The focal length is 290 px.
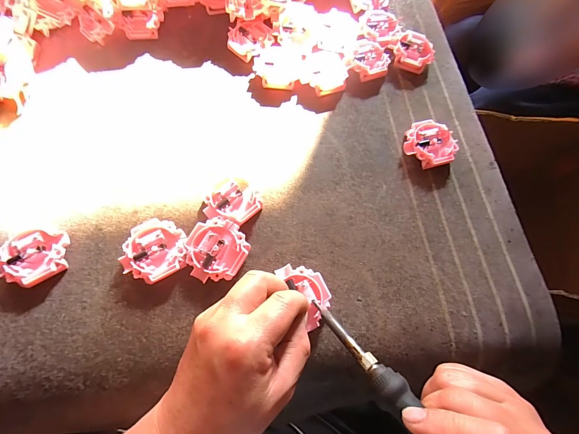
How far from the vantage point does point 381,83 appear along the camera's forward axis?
13.64 inches

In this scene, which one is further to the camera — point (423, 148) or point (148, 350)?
point (423, 148)

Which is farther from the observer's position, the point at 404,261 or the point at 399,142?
the point at 399,142

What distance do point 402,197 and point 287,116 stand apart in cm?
15.3

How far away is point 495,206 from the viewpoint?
294mm

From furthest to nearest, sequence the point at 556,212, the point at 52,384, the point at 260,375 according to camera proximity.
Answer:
the point at 556,212, the point at 52,384, the point at 260,375

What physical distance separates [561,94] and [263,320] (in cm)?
77.7

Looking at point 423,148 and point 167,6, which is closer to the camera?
point 423,148

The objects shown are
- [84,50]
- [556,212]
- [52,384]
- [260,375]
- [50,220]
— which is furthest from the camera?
[556,212]

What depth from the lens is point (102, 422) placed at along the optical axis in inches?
9.32

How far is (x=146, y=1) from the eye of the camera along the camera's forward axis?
335 mm

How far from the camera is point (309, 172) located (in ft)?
0.980

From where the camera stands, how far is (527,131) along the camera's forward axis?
2.501ft

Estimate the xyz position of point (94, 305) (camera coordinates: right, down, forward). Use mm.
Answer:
(-165, 75, 246)

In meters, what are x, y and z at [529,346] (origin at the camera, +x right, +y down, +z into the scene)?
(0.211, 0.113, 0.255)

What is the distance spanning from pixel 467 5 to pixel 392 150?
2.334 feet

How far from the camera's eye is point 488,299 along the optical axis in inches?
10.23

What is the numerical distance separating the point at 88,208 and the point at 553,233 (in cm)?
92.7

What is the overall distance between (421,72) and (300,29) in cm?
15.5

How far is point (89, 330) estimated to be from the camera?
0.238m

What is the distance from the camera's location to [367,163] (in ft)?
1.004

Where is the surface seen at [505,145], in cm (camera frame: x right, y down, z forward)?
(60.9, -20.2, 82.0)

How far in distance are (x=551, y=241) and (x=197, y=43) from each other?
868 mm
